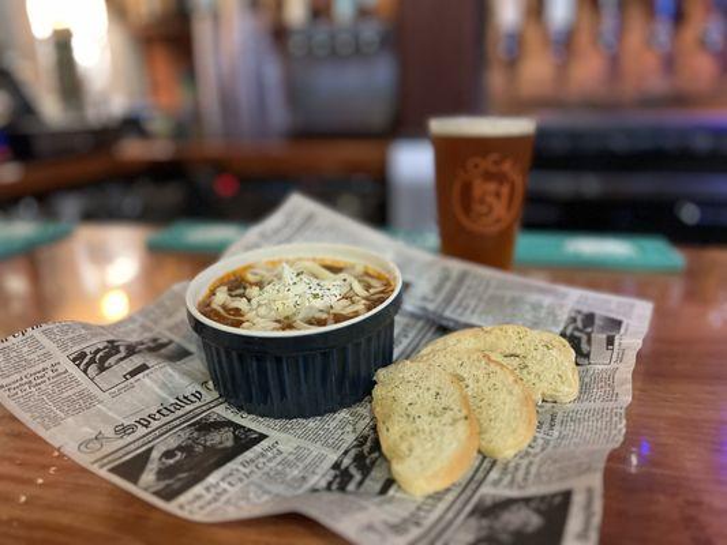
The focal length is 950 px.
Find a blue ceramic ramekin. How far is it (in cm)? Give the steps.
Pixel: (296, 353)
Opposite edges: (206, 356), (392, 334)
Apparent span = sqrt((392 - 206)**2 + (356 - 334)**2) = 187 px
True span ~ 11.8 cm
Depth = focal length * true span / apparent span = 950 * 11.8 / 187 = 59.9 cm
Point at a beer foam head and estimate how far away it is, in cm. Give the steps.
Pixel: (482, 126)
Opposite edges: (430, 126), (533, 126)
Apparent span = 533 - 430 = 103 px
True span ~ 8.5 cm
Depth = focal length * true span / apparent span = 950 * 8.5 / 103 = 78.4 cm
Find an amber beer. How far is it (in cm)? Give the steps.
Pixel: (482, 184)
Opposite edges: (479, 262), (483, 117)
Apparent span = sqrt((483 - 479)**2 + (262 - 117)**2) = 145 px
True span ~ 12.0 cm
Depth = focal length * true span / apparent span = 950 * 12.0 / 145 = 78.6 cm
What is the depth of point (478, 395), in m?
0.584
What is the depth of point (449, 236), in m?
0.814
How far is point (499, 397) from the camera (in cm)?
57.6
